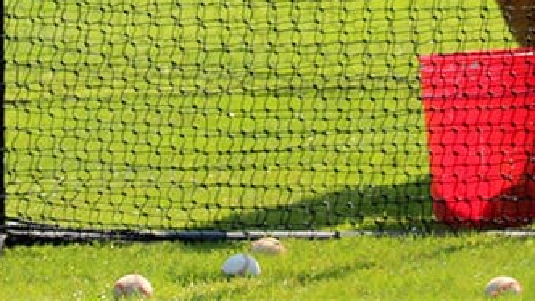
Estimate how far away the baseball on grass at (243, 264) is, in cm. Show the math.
Edge pixels: (220, 267), (261, 267)
True size ~ 8.4 cm
Size in pixels = 261 - 220 = 41 px
Focal length ~ 3880 px
Distance from the camera = focal length * true size / size in pixels = 3880 * 8.4 / 41 = 794.9 cm
